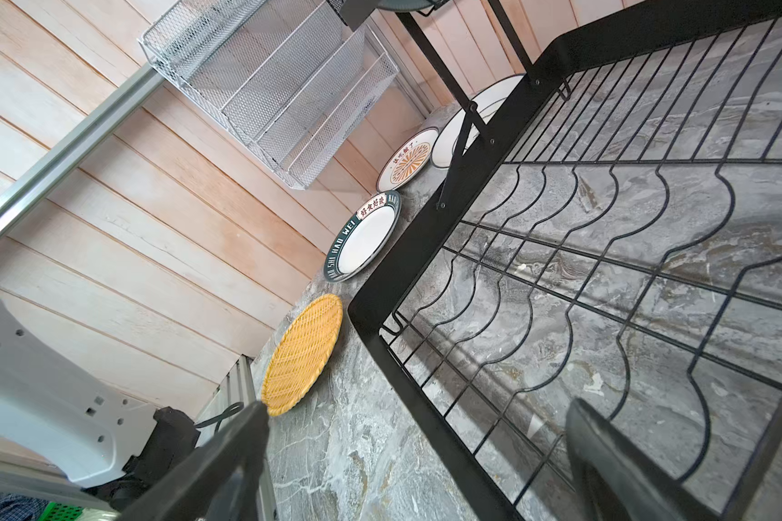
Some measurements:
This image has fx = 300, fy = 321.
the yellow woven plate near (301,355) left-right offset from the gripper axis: 0.17 m left.
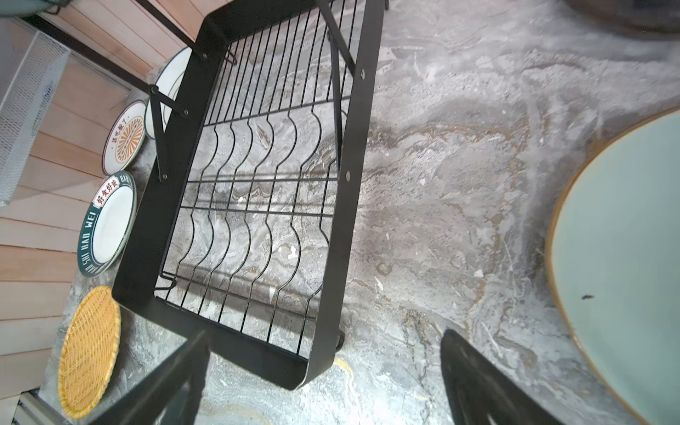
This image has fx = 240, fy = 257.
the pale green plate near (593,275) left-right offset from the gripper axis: 0.18 m right.
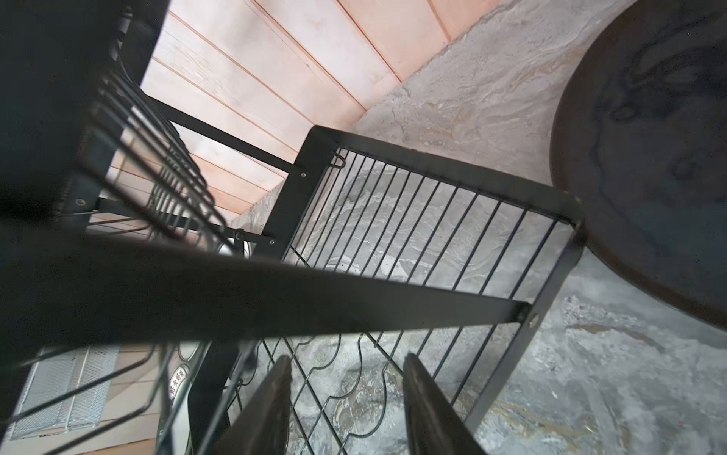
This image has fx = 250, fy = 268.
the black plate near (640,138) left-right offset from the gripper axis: 0.18 m right.
